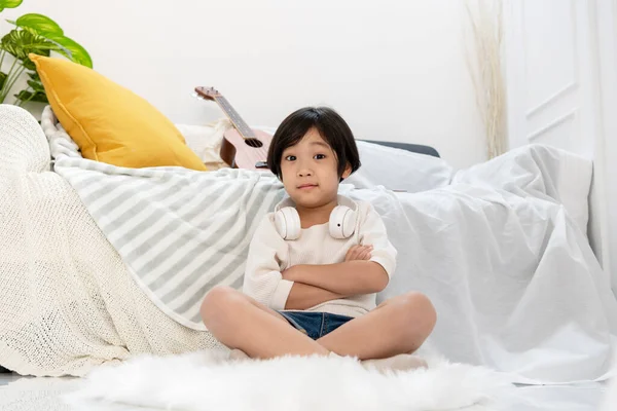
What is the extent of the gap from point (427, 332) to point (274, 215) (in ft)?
1.35

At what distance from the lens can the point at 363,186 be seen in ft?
7.04

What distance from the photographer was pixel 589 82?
2.01 metres

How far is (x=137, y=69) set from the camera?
9.08 ft

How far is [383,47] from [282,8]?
1.47 feet

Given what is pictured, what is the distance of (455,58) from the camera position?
296 cm

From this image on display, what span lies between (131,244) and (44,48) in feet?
4.73

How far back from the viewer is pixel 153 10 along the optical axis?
280cm

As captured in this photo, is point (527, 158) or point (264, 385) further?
point (527, 158)

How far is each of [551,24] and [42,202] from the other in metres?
1.69

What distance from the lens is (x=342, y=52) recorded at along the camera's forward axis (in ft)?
9.58

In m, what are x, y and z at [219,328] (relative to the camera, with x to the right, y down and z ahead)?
(-0.15, 0.21, 1.18)

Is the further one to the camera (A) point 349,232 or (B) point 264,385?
(A) point 349,232

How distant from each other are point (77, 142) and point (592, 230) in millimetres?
1411

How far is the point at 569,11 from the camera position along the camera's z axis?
2145mm

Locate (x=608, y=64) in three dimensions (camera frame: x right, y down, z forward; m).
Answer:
(0.83, -0.39, 1.94)

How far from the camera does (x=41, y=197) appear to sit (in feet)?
4.70

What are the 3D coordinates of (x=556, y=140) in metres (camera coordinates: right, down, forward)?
(0.80, -0.21, 2.26)

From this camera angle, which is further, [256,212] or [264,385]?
[256,212]

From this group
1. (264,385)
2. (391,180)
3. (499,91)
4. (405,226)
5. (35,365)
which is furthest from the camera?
(499,91)

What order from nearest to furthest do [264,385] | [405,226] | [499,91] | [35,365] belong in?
[264,385] → [35,365] → [405,226] → [499,91]

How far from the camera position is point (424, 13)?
9.72 ft

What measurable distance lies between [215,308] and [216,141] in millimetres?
1264
